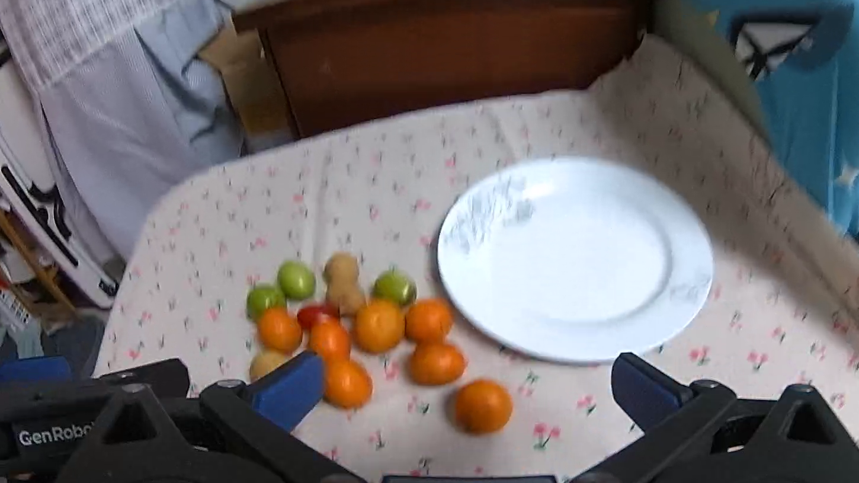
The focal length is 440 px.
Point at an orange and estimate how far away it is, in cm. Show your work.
Position in the image: (380, 320)
Opposite edges: (378, 299), (378, 353)
Apparent span = 353 - 299 = 54 px
Actual span ≈ 3.5 cm
Distance = focal length * actual span / apparent span = 440 * 3.5 / 54 = 28.5 cm
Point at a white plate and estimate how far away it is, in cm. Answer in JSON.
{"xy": [567, 258], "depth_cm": 32.0}
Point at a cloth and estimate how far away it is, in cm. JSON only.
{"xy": [794, 307], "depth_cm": 26.2}
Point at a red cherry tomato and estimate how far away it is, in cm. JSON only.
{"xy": [311, 314], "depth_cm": 28.7}
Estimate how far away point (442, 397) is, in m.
0.255
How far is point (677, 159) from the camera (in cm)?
38.2
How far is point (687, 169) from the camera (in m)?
0.370
